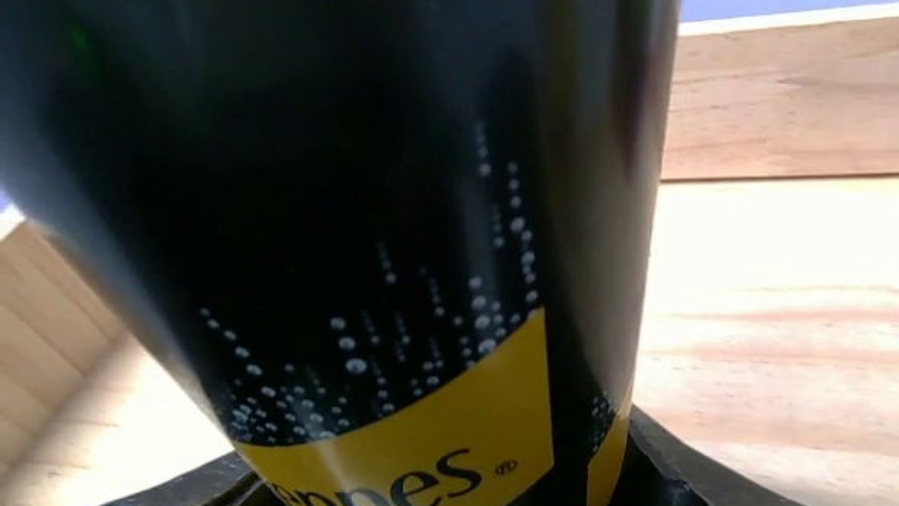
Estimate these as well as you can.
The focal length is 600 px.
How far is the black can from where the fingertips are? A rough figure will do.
approx. 11 centimeters

